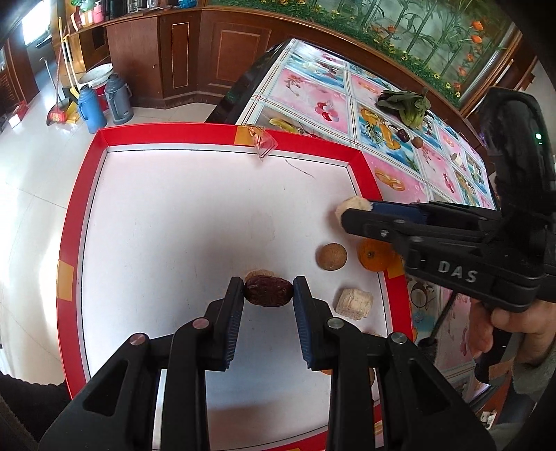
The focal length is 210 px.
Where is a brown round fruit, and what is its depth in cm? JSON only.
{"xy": [331, 256], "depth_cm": 15.5}
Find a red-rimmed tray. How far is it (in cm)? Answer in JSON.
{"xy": [167, 134], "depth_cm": 15.5}
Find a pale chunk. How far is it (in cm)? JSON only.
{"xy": [353, 303], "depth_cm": 14.0}
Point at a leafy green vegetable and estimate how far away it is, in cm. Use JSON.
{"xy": [408, 106], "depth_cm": 30.3}
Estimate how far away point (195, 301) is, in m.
0.131
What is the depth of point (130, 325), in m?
0.111
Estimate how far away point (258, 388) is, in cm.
11.8
